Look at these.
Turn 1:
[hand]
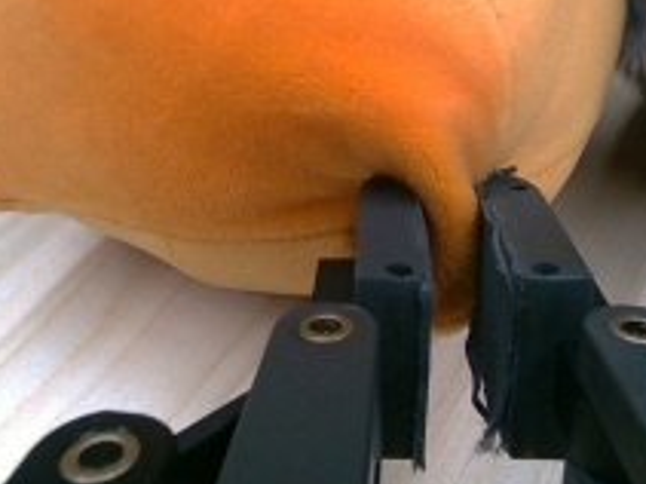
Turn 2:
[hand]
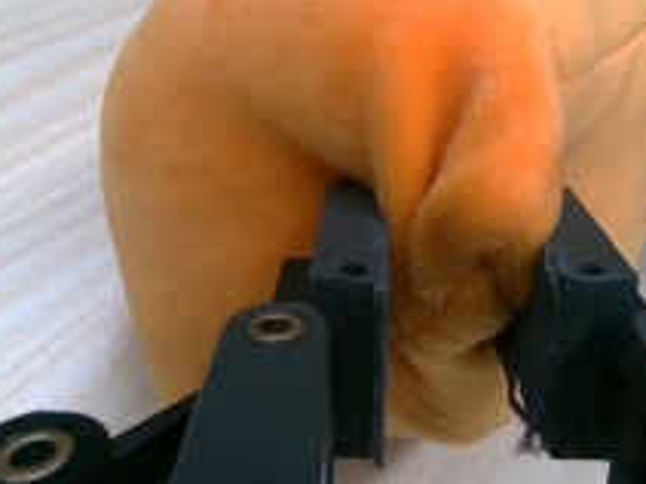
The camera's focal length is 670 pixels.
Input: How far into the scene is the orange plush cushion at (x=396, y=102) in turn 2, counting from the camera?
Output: 8.1 cm
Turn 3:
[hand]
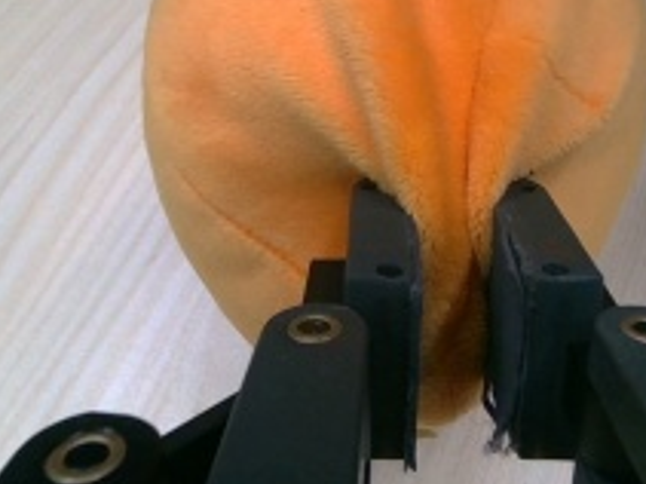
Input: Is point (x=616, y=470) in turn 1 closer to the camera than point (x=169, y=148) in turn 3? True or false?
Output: true
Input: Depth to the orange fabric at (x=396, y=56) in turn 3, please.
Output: 8.5 cm
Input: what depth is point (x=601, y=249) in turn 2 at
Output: 7.8 cm
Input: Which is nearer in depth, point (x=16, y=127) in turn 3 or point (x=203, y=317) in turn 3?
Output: point (x=203, y=317) in turn 3
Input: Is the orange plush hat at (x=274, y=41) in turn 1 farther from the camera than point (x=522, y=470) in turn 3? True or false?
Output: false
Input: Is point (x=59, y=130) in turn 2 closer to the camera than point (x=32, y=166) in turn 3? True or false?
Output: true
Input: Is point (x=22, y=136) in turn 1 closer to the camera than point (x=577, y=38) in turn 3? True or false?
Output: false
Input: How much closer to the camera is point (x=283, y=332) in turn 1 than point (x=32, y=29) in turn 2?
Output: 15.5 cm
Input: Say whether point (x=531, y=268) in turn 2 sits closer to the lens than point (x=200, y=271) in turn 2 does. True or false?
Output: true
